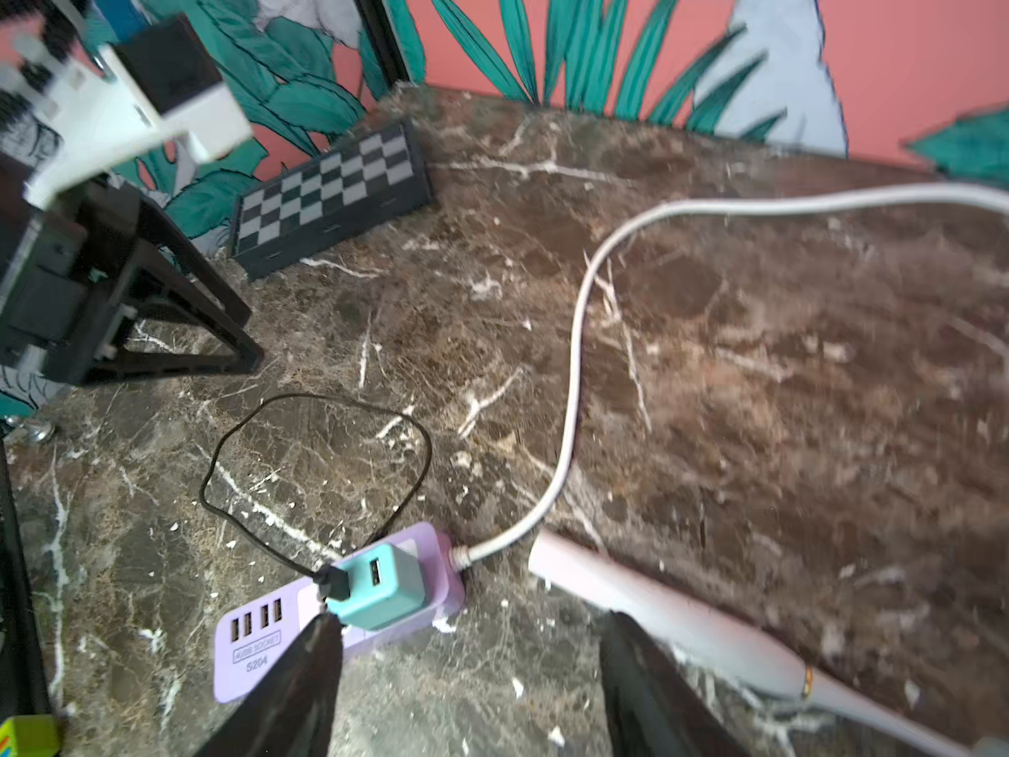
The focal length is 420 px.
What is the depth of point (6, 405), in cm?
53.6
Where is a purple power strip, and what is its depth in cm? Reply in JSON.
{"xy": [251, 645], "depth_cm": 26.3}
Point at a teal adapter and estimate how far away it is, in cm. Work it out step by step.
Pixel: (385, 571)
Opposite edges: (358, 554), (392, 622)
Apparent size = √((392 - 358)² + (622 - 554)²) = 76 px
Actual size ≈ 3.9 cm
Distance from the camera = focal length × actual size / apparent size = 420 × 3.9 / 76 = 21.6 cm
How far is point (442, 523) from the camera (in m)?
0.30
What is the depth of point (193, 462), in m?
0.40
